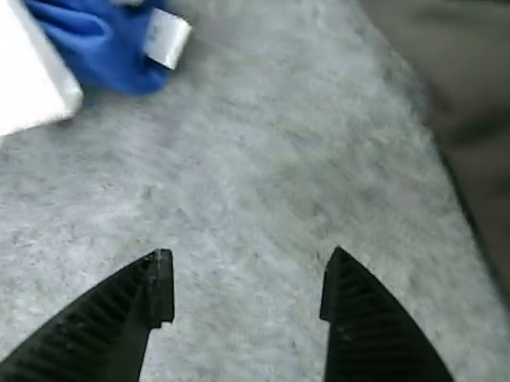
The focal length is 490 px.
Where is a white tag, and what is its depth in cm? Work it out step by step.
Pixel: (168, 29)
Edge pixels: (155, 60), (174, 15)
Apparent size = sqrt((174 - 155)**2 + (60 - 15)**2) = 49 px
Physical size ~ 1.4 cm
Depth = focal length * physical size / apparent size = 490 * 1.4 / 49 = 14.0 cm
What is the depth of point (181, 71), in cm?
17.3
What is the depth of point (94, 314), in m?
0.10
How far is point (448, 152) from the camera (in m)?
0.17
